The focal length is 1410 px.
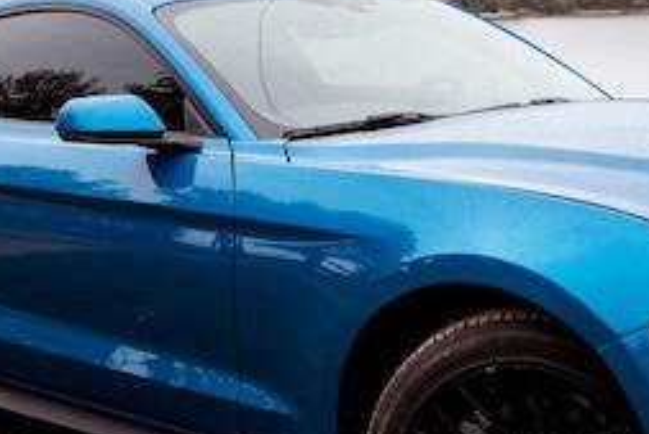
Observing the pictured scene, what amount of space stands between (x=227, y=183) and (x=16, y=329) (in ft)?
3.26

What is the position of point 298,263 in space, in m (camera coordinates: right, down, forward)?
(-0.06, 0.11, 3.27)

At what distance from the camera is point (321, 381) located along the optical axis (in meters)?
3.27

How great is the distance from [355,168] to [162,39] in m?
0.82

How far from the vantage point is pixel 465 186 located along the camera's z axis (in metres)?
3.03

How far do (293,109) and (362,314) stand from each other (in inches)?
28.5

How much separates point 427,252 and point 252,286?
1.79 feet

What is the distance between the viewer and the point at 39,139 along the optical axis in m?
4.01

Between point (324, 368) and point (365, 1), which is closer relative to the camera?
point (324, 368)

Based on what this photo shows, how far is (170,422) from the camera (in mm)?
3710

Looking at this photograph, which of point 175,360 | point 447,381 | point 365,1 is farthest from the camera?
point 365,1

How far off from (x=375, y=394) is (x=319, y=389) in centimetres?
13

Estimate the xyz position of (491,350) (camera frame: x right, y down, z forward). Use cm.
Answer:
(34, 28, 291)

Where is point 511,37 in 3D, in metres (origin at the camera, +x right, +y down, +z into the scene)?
(0.62, -0.60, 4.69)

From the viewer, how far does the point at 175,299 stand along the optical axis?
3.57m

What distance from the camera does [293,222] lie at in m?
3.27

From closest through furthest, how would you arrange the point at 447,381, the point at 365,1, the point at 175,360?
the point at 447,381 → the point at 175,360 → the point at 365,1

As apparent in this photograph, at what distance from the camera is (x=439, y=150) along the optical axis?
3250mm

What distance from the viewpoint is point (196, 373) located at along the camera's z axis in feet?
11.7

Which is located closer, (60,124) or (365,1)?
(60,124)

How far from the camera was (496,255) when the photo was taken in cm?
288

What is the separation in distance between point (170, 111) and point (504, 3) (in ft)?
19.9

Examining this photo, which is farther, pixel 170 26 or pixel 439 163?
pixel 170 26
